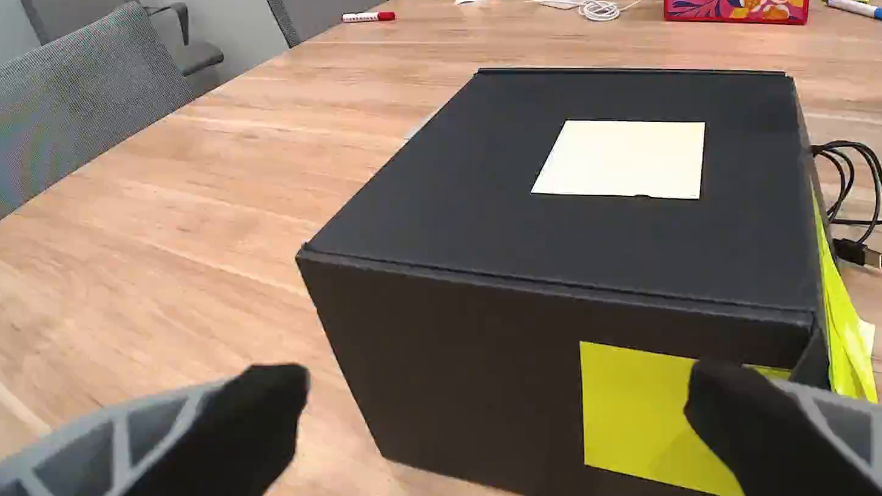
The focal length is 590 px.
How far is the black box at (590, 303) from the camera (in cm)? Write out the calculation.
Actual span ≈ 20.8 cm
Edges: (313, 300), (822, 307)
Span in the image = √((822 - 313)² + (307 - 300)²) = 509 px
Distance = focal length · actual span / span in the image = 590 · 20.8 / 509 = 24.1 cm
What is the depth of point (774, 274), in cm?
20.7
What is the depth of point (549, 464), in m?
0.28
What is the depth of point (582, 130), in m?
0.32
